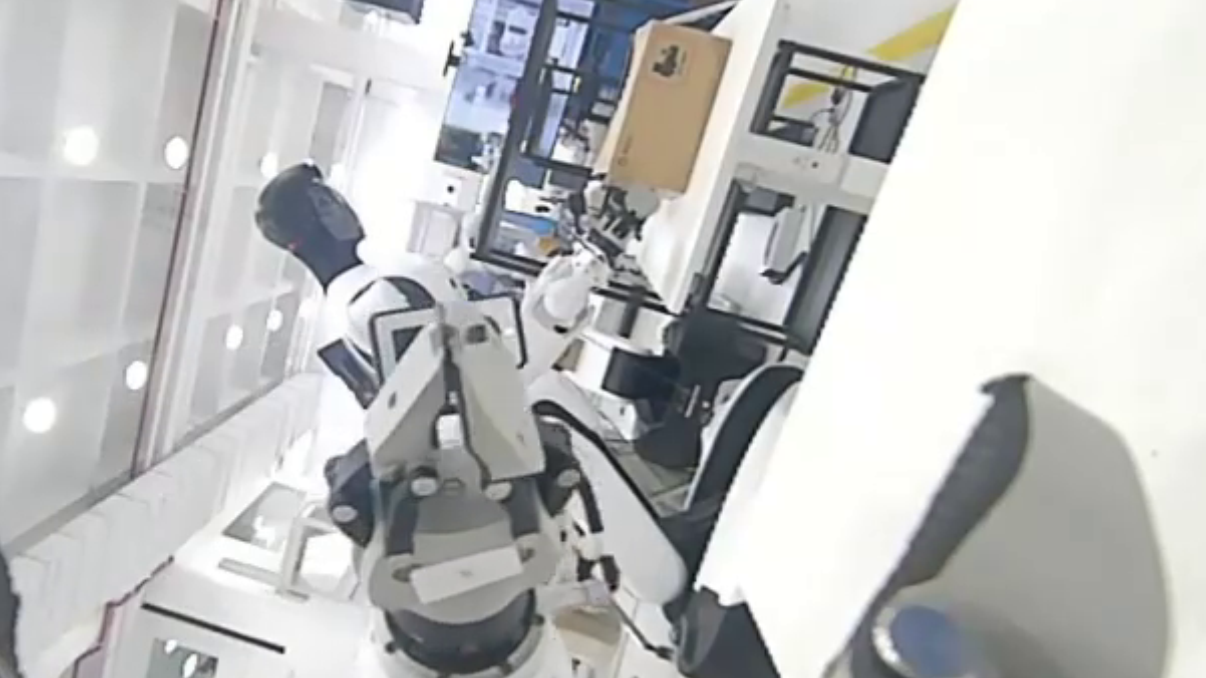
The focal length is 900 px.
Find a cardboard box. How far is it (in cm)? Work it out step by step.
Pixel: (655, 139)
Edge pixels: (641, 187), (688, 26)
Size in the image = sqrt((688 - 641)^2 + (187 - 26)^2) = 168 px
True size ≈ 32.8 cm
Depth = focal length * true size / size in the image = 900 * 32.8 / 168 = 175.7 cm
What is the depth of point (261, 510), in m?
5.62
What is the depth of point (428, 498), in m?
0.29
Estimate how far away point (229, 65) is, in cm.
505.8
